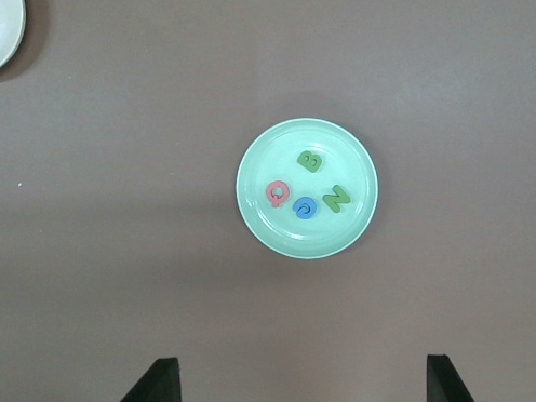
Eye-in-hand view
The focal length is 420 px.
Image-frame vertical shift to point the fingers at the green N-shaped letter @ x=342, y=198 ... up
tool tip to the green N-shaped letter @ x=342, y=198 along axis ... 44.8cm
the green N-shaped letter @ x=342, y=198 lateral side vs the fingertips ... right
